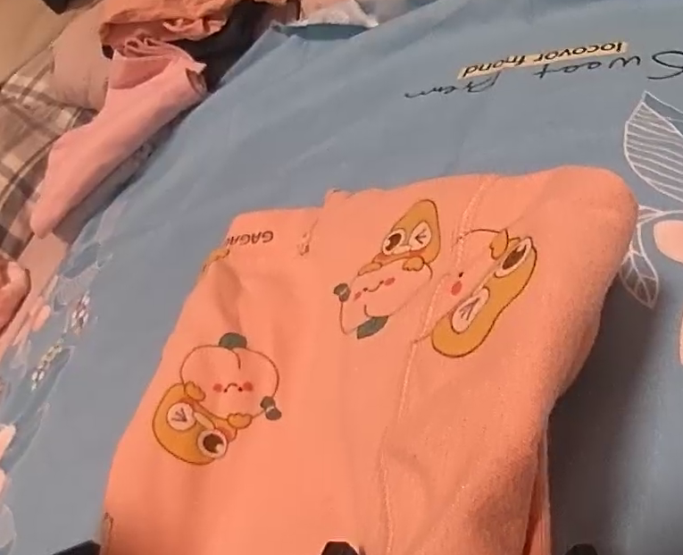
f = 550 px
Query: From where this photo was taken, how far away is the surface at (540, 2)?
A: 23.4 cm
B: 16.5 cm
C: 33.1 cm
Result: C: 33.1 cm
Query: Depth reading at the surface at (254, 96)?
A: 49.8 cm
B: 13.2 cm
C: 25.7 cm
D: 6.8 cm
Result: A: 49.8 cm
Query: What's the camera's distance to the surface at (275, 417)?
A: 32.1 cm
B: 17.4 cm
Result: B: 17.4 cm
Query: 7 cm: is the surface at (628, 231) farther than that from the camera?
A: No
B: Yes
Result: B: Yes
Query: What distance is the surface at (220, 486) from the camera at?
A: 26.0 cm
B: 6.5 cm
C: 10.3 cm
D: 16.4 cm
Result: D: 16.4 cm
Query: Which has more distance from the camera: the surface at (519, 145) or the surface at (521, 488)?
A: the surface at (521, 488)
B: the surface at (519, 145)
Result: B: the surface at (519, 145)
